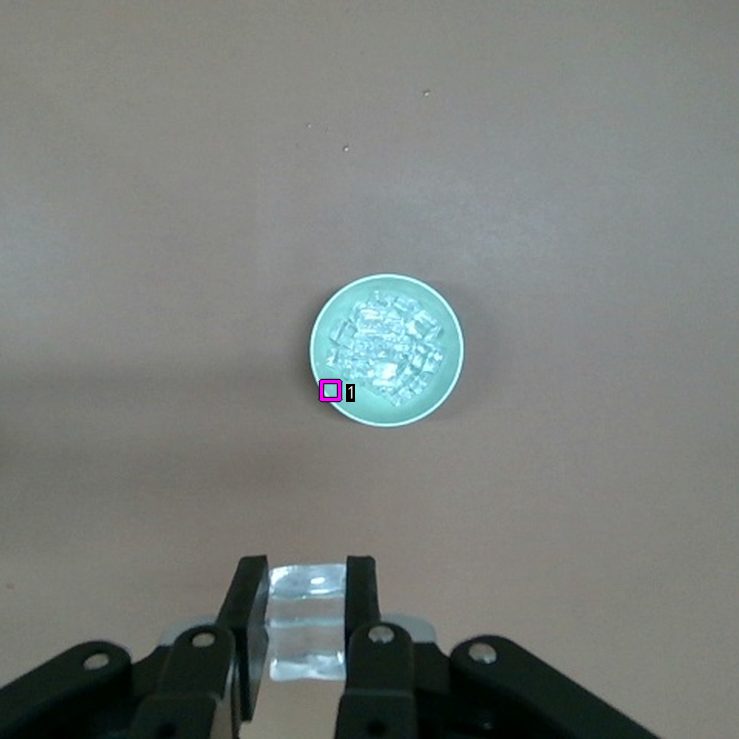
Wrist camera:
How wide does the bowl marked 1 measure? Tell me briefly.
To fit around the bowl marked 1, the fingers should spread 13.9 cm.
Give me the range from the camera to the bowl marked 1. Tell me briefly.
The camera is separated from the bowl marked 1 by 54.8 cm.
